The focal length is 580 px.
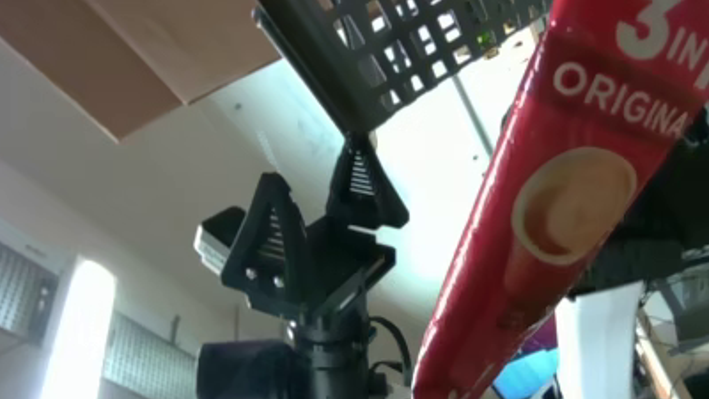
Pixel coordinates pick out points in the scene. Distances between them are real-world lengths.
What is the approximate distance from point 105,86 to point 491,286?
0.931m

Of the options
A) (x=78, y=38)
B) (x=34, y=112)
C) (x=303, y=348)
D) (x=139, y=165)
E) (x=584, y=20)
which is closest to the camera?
(x=584, y=20)

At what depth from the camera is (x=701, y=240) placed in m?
0.333

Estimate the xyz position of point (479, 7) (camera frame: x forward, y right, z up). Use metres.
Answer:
(0.428, 0.095, 0.143)

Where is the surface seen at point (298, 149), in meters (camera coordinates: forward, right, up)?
(2.667, -0.242, 0.222)

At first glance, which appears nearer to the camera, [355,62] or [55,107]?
[355,62]

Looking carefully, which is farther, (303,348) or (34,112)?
(34,112)

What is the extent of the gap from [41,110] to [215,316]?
126.1cm

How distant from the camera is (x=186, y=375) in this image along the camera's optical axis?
2.634m

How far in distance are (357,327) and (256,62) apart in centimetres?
56.6

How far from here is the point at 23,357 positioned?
220.6 centimetres

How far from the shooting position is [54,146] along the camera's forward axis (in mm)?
2434

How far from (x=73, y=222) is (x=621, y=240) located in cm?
261.7

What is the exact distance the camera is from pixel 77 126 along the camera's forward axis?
7.881ft

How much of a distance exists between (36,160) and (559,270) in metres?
2.711

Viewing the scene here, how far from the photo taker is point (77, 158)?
248.4 centimetres

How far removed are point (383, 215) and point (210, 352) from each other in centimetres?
16.5

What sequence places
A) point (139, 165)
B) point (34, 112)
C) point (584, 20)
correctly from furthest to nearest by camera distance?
point (139, 165)
point (34, 112)
point (584, 20)

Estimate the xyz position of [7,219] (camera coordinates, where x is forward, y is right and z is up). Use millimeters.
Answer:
(2318, -1296, -78)

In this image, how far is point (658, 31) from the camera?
0.234 feet

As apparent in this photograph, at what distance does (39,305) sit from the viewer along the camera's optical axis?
2232mm

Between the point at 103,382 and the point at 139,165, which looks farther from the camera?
the point at 139,165

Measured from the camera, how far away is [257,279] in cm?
35.6
